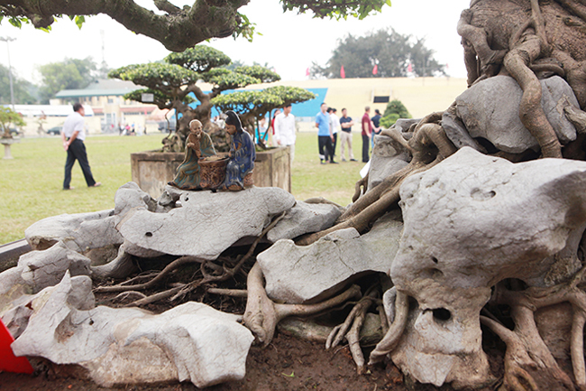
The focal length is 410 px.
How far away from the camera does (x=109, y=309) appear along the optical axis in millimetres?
2891

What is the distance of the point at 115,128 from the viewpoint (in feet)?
165

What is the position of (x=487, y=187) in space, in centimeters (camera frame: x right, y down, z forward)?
(108, -5, 227)

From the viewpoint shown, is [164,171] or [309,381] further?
[164,171]

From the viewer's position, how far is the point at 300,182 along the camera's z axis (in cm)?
1087

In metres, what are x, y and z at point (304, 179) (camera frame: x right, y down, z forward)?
(0.31, -0.45, 11.42)

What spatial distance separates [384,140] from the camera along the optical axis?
14.0 feet

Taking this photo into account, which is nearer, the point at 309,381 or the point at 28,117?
the point at 309,381

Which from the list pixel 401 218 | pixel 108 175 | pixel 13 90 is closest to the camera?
pixel 401 218

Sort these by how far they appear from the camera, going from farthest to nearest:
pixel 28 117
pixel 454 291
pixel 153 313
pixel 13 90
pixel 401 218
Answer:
pixel 13 90
pixel 28 117
pixel 401 218
pixel 153 313
pixel 454 291

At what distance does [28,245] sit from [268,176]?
443cm

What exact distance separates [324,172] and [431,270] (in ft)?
33.2

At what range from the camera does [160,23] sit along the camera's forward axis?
3535mm

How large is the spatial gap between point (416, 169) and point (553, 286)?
1381 millimetres

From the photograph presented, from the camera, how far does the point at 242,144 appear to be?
152 inches

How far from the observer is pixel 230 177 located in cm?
380

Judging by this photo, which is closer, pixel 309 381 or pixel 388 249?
pixel 309 381

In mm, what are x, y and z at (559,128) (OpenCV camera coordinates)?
(1872, -469, 2879)

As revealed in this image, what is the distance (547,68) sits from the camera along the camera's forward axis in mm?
3074

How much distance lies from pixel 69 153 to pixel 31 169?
6223 millimetres

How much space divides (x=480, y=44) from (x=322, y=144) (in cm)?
1058

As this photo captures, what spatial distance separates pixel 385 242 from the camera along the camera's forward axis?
3.30m

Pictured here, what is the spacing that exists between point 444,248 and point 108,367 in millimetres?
2133
